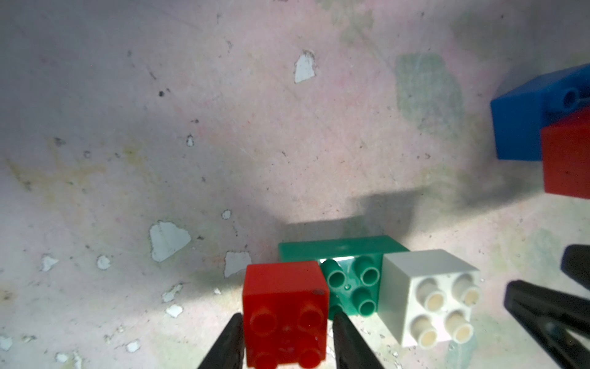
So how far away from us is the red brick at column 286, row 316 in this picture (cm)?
7.4 centimeters
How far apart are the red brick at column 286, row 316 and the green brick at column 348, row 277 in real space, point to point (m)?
0.036 meters
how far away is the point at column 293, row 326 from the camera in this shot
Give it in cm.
7.5 centimeters
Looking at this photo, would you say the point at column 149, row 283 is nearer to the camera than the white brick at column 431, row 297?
no
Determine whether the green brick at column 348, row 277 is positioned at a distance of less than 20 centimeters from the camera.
yes
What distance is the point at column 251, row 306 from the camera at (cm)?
7.3 centimeters
